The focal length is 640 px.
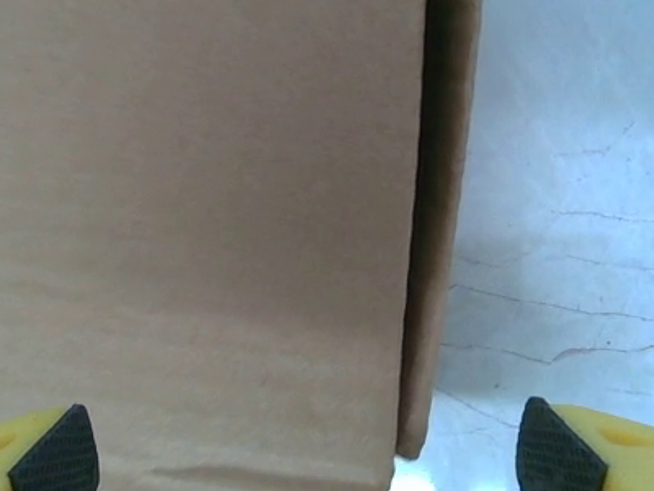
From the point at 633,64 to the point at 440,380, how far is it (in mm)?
101

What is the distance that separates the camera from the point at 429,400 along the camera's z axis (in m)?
0.189

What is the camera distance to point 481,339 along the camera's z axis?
186 mm

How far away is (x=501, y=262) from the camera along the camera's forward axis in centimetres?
18.2

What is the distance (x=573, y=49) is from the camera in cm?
17.0

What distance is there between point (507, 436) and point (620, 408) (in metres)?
0.032

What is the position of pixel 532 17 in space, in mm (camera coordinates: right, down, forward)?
(55, -61, 169)

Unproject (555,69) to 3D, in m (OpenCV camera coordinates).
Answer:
(0.061, -0.047, 0.171)

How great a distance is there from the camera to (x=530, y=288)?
18.2 centimetres

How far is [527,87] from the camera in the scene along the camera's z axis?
173 mm

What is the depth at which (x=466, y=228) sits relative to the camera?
0.181m

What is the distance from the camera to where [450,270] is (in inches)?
7.23

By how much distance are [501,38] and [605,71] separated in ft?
0.093

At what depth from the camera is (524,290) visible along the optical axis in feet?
0.598

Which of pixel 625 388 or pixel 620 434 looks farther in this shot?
pixel 625 388

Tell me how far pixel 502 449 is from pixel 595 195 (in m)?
0.077

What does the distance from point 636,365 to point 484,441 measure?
1.84 inches

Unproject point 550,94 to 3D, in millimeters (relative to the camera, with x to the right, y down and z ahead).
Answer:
(60, -41, 172)

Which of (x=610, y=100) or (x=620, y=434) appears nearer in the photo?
(x=620, y=434)

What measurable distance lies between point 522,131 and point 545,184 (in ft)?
0.051
